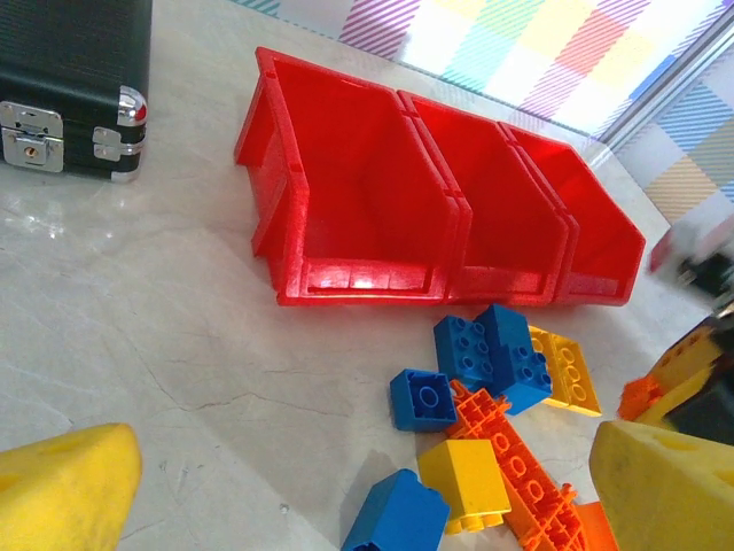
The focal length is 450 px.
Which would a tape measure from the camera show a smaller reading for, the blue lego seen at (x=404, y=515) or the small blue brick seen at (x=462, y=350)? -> the blue lego
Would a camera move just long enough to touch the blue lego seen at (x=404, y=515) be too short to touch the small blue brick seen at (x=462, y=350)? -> yes
